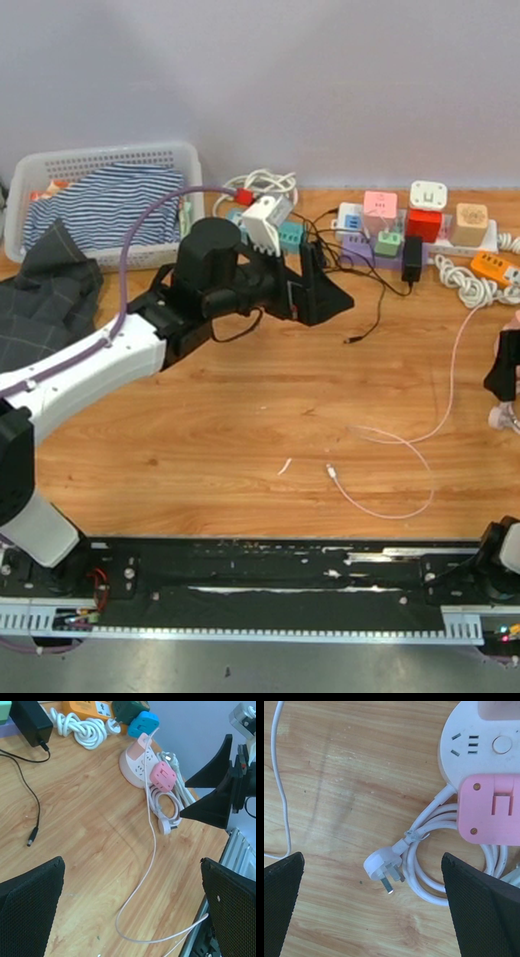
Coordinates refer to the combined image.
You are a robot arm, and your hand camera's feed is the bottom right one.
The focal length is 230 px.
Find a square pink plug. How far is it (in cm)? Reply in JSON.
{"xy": [503, 810], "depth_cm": 18.0}
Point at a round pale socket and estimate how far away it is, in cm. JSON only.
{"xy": [504, 741], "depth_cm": 18.8}
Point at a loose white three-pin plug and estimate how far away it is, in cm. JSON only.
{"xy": [383, 863], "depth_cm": 21.2}
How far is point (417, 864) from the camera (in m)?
0.237
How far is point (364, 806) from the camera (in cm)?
24.6
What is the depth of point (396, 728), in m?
0.230
